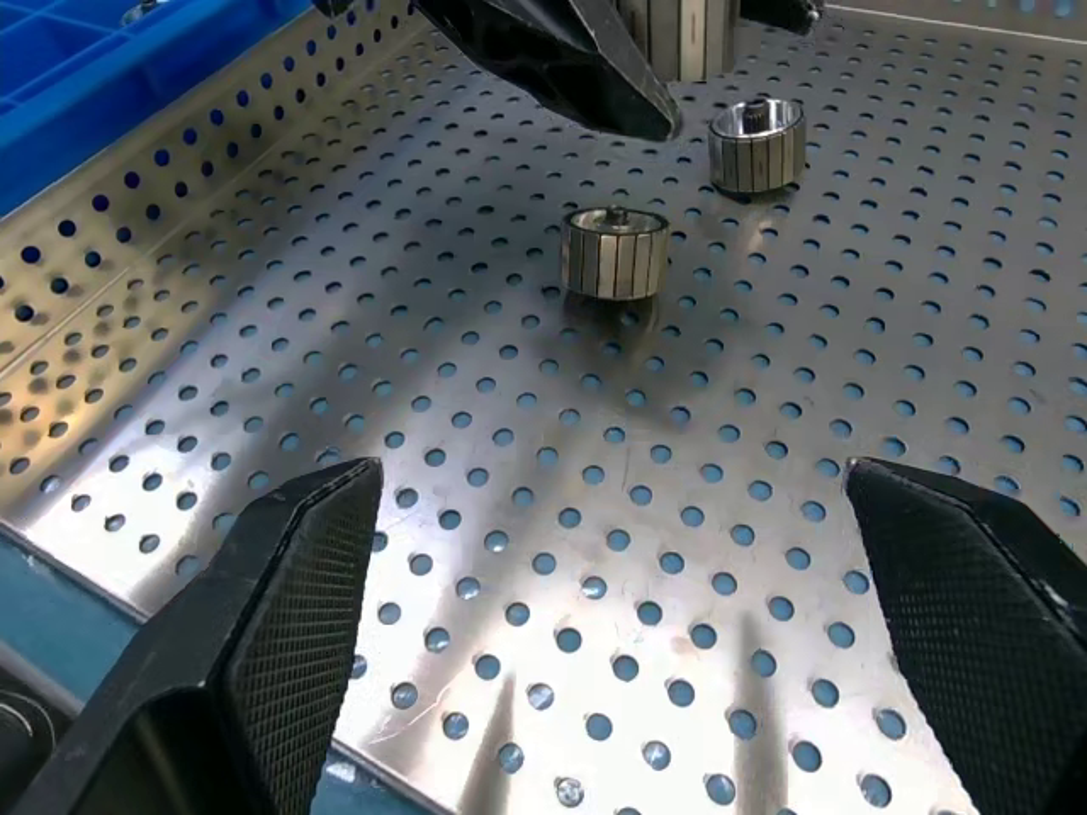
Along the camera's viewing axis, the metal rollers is 21 cm out.
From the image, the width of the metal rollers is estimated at 3 cm.
